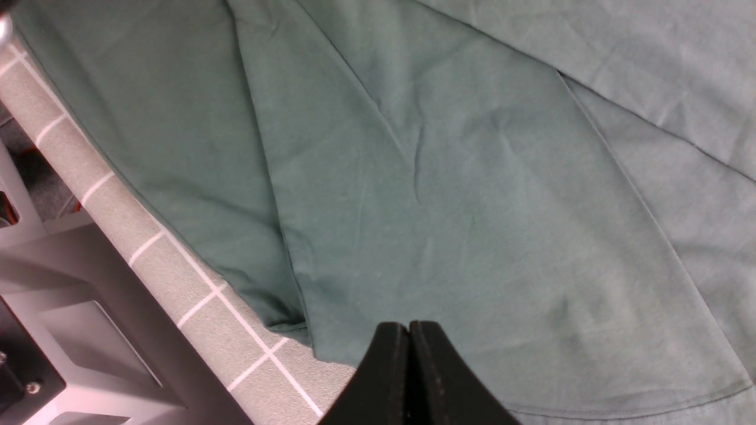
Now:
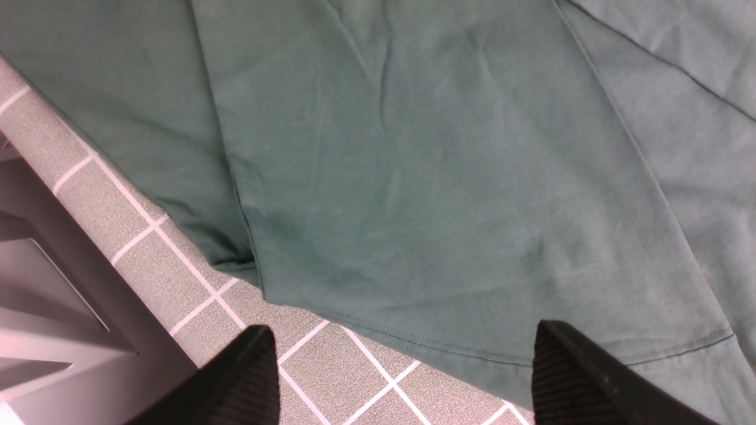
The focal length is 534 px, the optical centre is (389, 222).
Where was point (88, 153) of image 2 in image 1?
[160, 229]
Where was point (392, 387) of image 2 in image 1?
out of view
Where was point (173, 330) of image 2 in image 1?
[231, 386]
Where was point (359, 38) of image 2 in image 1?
[394, 123]
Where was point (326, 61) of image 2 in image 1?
[366, 143]
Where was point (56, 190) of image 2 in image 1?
[132, 261]
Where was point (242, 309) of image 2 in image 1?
[292, 366]
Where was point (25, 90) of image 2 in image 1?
[108, 175]
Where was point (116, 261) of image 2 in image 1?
[182, 323]
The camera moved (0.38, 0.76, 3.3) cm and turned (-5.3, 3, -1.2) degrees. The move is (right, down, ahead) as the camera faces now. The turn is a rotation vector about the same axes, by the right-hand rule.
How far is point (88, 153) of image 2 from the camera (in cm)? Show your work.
Same point in image 1: (160, 229)
Lens distortion: small
With the camera's turn undone = (160, 229) rotated by (5.3, -3, 1.2) degrees = (126, 174)
Parallax in x = 126 − 88 = 38 px
Pixels from centre = 126 − 389 = -263 px
Depth = (focal length × move right − pixels from centre × move ahead) / parallax = (534 × 0.38 − (-263) × 3.3) / 38 = (202.92 − (-867.9)) / 38 = 1070.82 / 38 = 28.2 cm
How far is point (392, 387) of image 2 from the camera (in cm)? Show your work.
Same point in image 1: out of view, so can't triangulate
Depth ≈ 28.6 cm
